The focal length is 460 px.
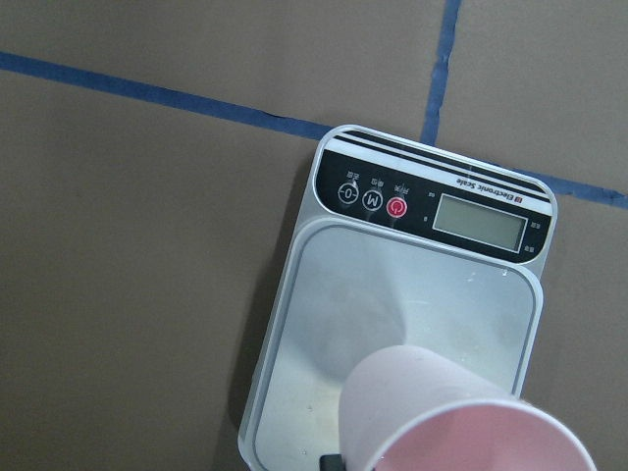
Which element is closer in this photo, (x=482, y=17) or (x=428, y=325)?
(x=428, y=325)

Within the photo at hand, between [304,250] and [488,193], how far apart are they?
0.368ft

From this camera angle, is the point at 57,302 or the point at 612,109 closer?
the point at 57,302

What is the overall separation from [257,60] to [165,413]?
22.0 centimetres

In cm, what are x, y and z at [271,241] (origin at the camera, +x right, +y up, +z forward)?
(-2.6, -0.2, 27.7)

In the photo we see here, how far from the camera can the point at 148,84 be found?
10.56 inches

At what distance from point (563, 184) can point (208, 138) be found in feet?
0.73

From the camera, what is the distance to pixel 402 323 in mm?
252

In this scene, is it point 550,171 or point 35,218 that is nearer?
point 35,218

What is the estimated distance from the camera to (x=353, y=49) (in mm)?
277

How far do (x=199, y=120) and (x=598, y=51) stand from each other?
25.3 cm

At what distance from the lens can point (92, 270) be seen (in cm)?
27.0

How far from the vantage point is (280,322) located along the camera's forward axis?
9.73 inches

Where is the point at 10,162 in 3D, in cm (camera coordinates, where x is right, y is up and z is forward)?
(-17.7, 4.4, 26.4)

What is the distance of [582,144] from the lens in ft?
0.95

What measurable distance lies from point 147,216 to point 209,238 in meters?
0.04

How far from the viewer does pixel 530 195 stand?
0.27m

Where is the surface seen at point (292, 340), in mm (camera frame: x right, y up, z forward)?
(-12, -56, 248)

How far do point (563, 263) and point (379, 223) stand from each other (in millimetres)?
127

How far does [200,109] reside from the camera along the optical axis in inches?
10.67

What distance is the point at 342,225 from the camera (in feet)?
0.81
